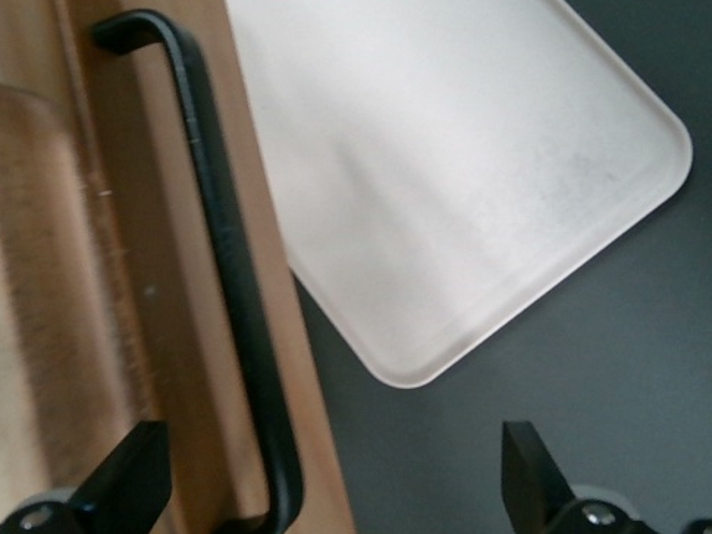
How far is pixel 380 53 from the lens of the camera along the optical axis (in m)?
0.41

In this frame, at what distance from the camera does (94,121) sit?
0.17 m

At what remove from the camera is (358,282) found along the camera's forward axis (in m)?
0.44

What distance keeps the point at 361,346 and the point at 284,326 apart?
20.8 cm

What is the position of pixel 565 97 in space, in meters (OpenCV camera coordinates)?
(0.142, -0.115, 0.374)

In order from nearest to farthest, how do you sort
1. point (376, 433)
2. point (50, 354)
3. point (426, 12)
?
point (50, 354) → point (426, 12) → point (376, 433)

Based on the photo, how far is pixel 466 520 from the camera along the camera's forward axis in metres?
0.43

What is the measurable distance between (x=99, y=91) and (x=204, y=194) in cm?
4.8

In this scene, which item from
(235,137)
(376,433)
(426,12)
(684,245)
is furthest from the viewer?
(376,433)

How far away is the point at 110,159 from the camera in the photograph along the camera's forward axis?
0.17m

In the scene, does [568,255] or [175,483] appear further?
[568,255]

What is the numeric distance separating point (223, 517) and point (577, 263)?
29.2cm

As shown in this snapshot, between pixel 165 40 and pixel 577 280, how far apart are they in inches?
12.20

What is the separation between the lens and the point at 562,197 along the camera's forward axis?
382 millimetres

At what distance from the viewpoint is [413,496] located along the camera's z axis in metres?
0.44

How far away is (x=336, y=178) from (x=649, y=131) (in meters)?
0.22

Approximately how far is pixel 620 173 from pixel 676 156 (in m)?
0.04

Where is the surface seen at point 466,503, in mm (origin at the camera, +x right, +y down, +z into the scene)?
(82, 176, 428)

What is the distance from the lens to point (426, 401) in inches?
16.94

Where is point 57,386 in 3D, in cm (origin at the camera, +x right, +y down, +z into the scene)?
(-7.6, 3.0, 14.6)

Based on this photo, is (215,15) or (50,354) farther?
(215,15)

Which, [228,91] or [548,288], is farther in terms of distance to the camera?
[548,288]

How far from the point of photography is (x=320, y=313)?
0.45m
